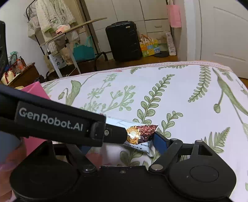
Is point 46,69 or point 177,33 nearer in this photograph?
point 177,33

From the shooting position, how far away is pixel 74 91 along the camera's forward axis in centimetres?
32.3

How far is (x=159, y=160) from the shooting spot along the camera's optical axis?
0.210 ft

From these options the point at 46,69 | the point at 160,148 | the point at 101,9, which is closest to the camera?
the point at 160,148

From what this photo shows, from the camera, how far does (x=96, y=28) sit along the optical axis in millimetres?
1291

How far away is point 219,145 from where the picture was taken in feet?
0.379

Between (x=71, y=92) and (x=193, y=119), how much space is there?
1.048 ft

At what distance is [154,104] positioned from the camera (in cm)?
20.6

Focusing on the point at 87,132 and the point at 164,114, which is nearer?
the point at 87,132

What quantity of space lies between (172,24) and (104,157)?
4.289 feet

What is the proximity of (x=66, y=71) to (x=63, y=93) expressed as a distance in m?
1.422

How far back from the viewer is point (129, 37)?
1.200 meters

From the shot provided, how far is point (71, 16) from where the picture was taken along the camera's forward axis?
3.669 feet

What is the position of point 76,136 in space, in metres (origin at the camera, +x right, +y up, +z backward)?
(-0.027, -0.017, -0.064)

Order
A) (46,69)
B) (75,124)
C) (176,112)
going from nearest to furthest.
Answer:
(75,124)
(176,112)
(46,69)

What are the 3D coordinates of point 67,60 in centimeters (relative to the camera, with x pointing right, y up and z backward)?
(-75.2, 64.7, -137.4)

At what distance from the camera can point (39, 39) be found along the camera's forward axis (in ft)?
4.226

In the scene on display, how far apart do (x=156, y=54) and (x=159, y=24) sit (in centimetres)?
44.0

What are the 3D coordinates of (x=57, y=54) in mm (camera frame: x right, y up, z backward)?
(-841, 700, -1213)

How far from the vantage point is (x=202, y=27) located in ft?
2.166

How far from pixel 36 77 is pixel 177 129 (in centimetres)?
154.5

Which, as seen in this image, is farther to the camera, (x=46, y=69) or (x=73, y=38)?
(x=46, y=69)

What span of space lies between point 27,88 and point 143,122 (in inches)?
11.76
